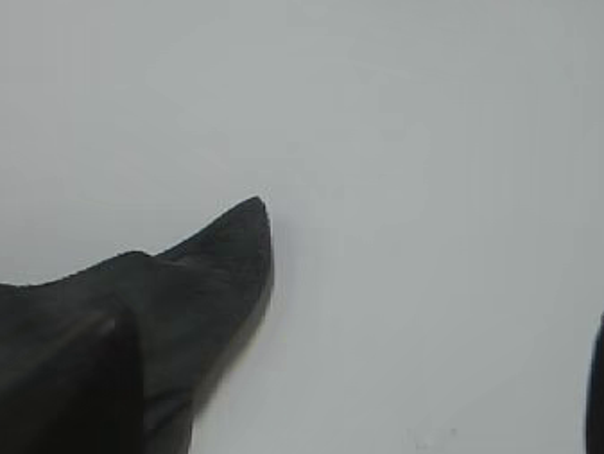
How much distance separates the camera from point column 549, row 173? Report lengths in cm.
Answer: ~38.0 centimeters.
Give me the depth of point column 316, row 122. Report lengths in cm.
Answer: ~38.7 centimeters.
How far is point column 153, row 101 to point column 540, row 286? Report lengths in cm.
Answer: ~18.2 centimeters.
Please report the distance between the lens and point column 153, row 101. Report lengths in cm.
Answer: ~38.7 centimeters.
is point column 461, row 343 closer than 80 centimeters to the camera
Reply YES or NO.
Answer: YES.
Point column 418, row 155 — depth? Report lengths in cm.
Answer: ~38.0 centimeters.
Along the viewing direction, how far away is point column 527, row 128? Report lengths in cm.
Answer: ~39.4 centimeters.
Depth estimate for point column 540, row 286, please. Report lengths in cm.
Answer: ~34.7 centimeters.
